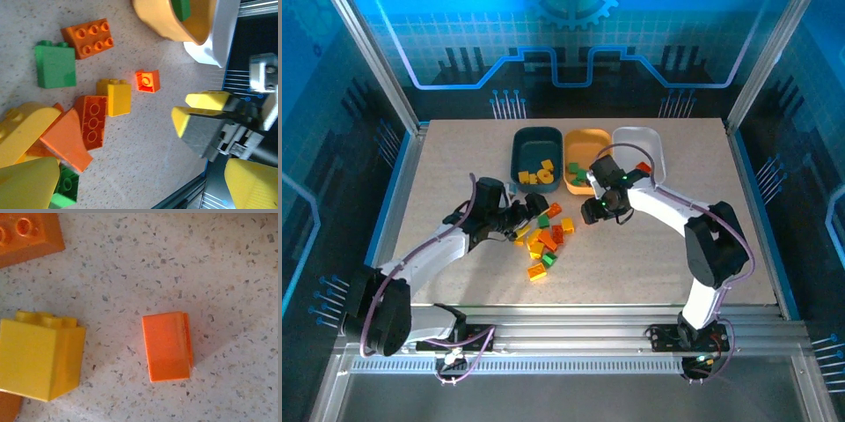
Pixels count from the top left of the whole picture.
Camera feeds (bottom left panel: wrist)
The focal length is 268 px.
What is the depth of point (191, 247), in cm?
14.7
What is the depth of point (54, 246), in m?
0.149
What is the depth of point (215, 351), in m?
0.152
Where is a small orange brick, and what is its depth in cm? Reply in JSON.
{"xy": [168, 347], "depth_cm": 12.4}
